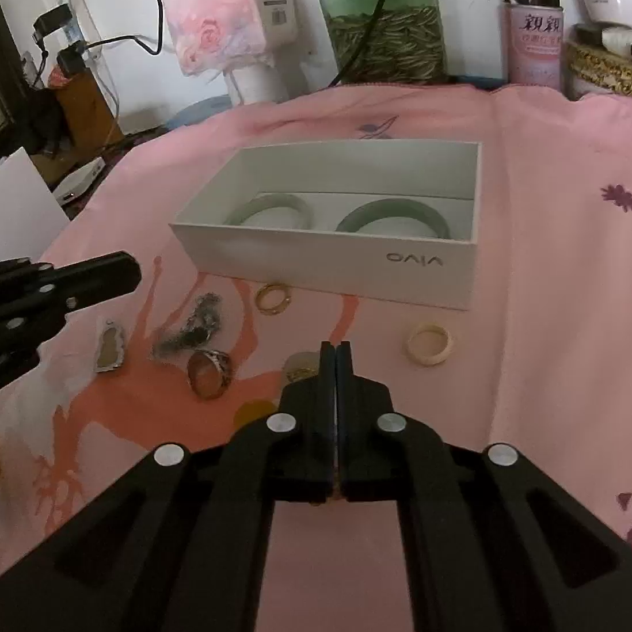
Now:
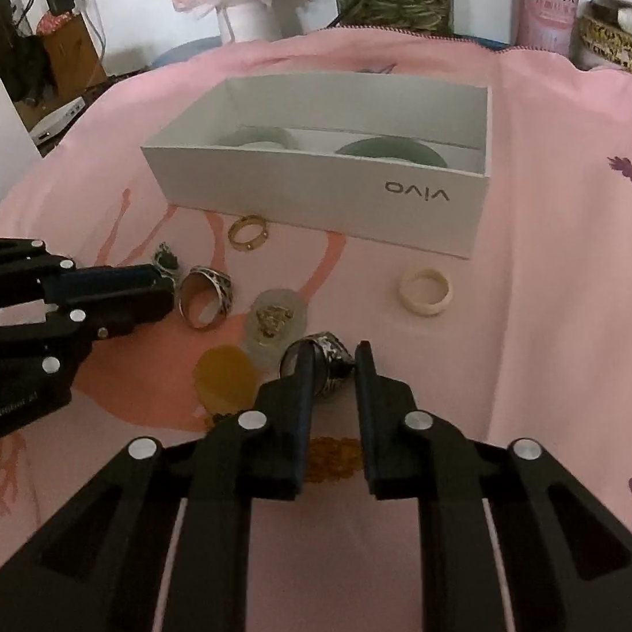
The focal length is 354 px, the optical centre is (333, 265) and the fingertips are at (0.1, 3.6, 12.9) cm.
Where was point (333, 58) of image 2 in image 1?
[338, 118]
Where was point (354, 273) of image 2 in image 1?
[367, 332]
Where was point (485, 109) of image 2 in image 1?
[475, 167]
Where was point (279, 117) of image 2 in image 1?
[292, 185]
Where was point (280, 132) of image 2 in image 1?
[294, 199]
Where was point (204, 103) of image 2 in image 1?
[222, 177]
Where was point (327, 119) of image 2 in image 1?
[336, 183]
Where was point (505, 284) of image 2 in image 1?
[501, 327]
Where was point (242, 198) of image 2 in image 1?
[265, 268]
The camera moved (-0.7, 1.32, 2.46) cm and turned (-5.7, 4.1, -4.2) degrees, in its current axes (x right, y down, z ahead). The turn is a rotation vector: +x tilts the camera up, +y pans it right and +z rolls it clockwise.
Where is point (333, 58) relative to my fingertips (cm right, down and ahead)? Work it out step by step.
Match in image 1: (338, 118)
Lens distortion: too large to triangulate
Depth by eye: about 28.1 cm
Right of the camera: about 0.0 cm
Down from the camera: about -18.6 cm
From the fingertips = (right, down, depth) - fingertips = (0.0, -18.6, 28.1) - (0.1, 3.6, 12.9) = (-0.1, -22.2, 15.2) cm
Between the fingers? no
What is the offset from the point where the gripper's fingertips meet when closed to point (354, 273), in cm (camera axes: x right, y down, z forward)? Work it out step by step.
Match in image 1: (367, 332)
Lens distortion: small
Without the rotation = (367, 332) rotated by (5.7, -4.1, 4.2) degrees = (338, 297)
Parallax in y = 297 - 273 = 24 px
Pixels from centre = 297 - 265 = 32 px
Depth = (focal length * move down - pixels from centre * move ahead) / parallax = (354 * 1.32 - 32 * 2.46) / 24 = (467.28 - 78.72) / 24 = 388.56 / 24 = 16.2 cm
Right of the camera = (x - centre x) * depth / focal length = (354 - 333) * 16.2 / 354 = 1.0 cm
Down from the camera = (y - centre y) * depth / focal length = (273 - 265) * 16.2 / 354 = 0.4 cm
From the fingertips = (right, down, depth) - fingertips = (1.0, 0.4, 16.2) - (0.1, 3.6, 12.9) = (0.9, -3.2, 3.3) cm
Between the fingers? no
